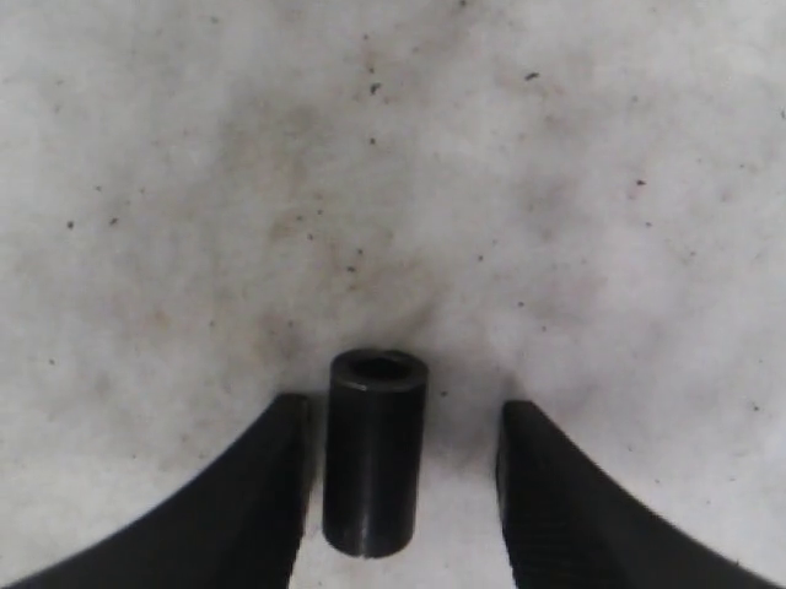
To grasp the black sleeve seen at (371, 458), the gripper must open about 16mm.
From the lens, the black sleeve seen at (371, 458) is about 100mm away.
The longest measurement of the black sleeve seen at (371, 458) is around 35mm.
